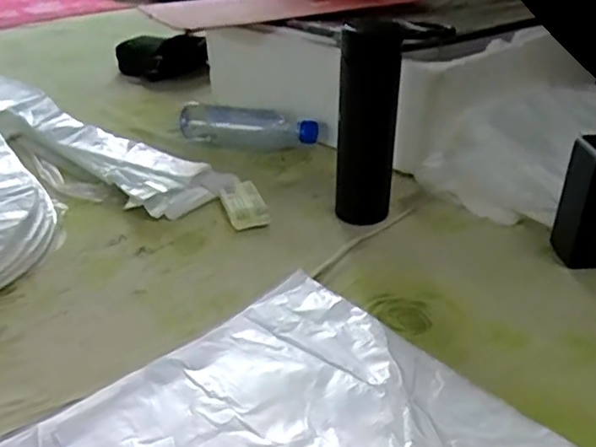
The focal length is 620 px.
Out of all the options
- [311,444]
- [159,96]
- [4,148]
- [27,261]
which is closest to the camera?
[311,444]

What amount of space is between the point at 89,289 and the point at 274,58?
1.645 ft

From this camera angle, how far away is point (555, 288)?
1.953 feet

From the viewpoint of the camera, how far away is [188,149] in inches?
37.71

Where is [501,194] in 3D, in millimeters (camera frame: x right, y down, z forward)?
(229, -33, 697)

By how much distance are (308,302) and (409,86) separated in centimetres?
30.5

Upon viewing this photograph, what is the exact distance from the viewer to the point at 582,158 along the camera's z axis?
602 millimetres

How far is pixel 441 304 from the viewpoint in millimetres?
588

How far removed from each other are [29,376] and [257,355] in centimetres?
19.2

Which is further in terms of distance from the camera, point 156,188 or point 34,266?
point 156,188

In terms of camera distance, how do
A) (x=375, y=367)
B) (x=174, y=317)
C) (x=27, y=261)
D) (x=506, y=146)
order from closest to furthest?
(x=375, y=367) < (x=174, y=317) < (x=27, y=261) < (x=506, y=146)

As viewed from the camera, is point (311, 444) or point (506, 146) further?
point (506, 146)

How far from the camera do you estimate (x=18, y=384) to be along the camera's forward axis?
51.0cm

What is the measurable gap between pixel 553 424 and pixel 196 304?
327mm

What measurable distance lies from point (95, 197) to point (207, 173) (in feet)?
0.494

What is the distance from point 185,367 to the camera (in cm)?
49.7

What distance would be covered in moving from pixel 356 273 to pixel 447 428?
219mm

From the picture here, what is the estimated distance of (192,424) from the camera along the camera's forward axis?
1.473ft

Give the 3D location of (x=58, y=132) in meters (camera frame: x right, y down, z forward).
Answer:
(-0.367, -0.139, 0.947)

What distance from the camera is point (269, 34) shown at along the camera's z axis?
3.068 ft

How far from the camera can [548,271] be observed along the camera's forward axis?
24.66 inches

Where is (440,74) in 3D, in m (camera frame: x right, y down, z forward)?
(0.166, -0.174, 0.721)

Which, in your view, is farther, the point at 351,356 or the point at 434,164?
the point at 434,164
